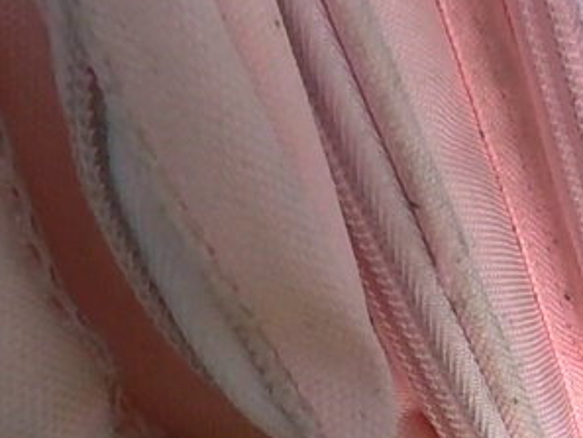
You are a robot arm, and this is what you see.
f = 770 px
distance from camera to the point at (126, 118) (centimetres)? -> 6.3 cm
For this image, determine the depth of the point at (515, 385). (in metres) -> 0.096 m
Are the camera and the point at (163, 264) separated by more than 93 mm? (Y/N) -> N
